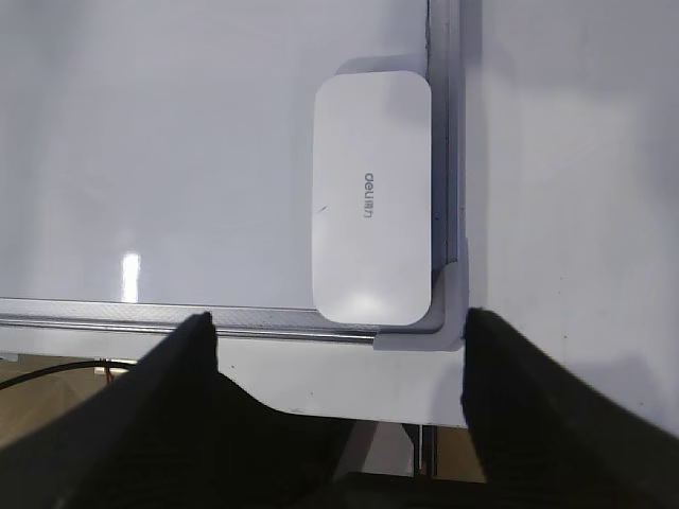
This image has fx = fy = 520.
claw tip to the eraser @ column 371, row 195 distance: 155 mm
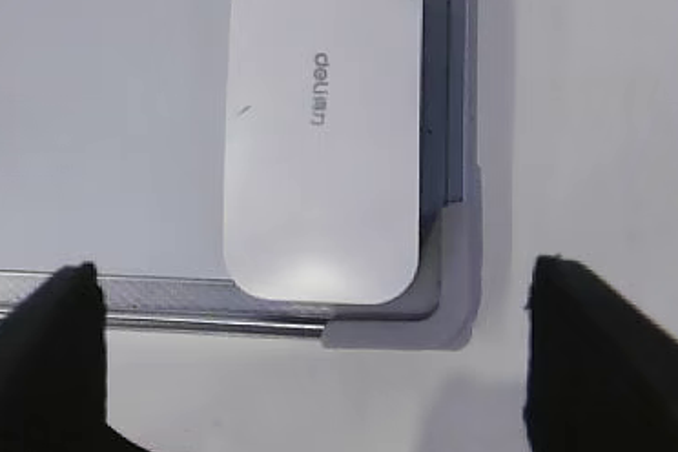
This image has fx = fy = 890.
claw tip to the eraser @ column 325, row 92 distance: 166 mm
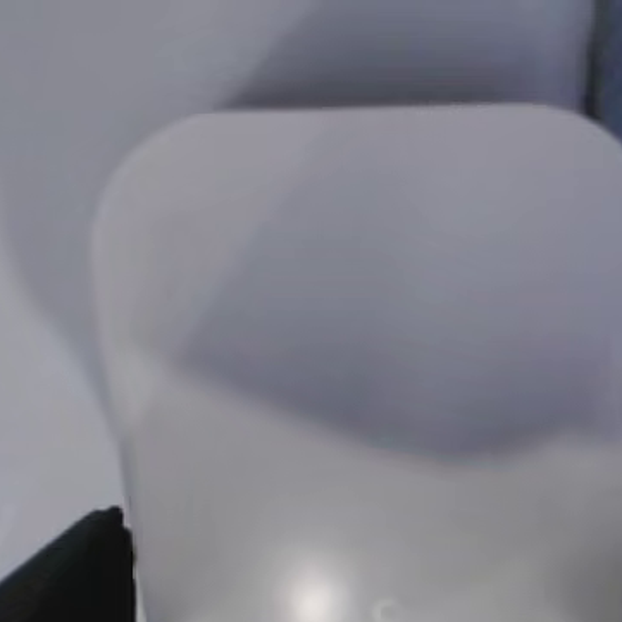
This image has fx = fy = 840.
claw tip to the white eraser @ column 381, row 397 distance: 33 mm
